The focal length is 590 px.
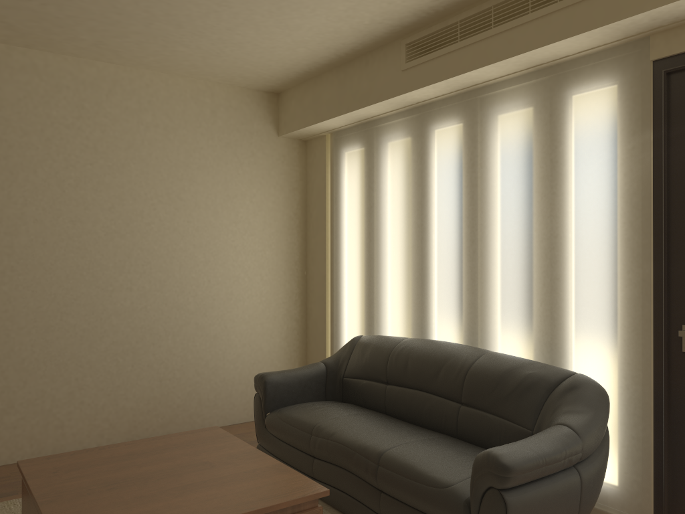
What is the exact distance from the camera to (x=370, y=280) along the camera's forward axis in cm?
484

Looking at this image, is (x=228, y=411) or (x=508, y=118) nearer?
(x=508, y=118)

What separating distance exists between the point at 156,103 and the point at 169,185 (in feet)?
2.20

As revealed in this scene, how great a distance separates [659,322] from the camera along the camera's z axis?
2.97 meters

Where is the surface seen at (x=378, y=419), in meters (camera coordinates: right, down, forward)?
(0.22, 1.01, 3.71)

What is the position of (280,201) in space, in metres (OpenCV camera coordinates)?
(-0.58, -0.52, 5.54)

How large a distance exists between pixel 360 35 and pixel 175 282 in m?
2.47

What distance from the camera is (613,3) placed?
9.35ft

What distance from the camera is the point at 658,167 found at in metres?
2.97

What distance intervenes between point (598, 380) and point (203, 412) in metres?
3.26

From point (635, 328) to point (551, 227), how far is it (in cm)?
74

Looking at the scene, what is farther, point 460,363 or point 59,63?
point 59,63

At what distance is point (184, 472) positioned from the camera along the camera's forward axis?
2741 mm

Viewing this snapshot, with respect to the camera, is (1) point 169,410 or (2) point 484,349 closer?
(2) point 484,349

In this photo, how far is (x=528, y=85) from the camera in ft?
11.8

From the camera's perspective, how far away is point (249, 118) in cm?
536

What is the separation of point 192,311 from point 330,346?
4.17 feet

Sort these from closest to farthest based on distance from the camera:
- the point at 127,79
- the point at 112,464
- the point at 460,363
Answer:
1. the point at 112,464
2. the point at 460,363
3. the point at 127,79

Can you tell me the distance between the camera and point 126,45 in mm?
4267

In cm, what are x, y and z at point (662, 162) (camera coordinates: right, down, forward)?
(159, -47, 295)

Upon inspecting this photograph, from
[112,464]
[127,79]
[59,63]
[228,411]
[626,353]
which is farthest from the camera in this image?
[228,411]

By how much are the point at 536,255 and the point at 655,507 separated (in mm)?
1444

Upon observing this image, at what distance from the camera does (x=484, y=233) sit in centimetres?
386
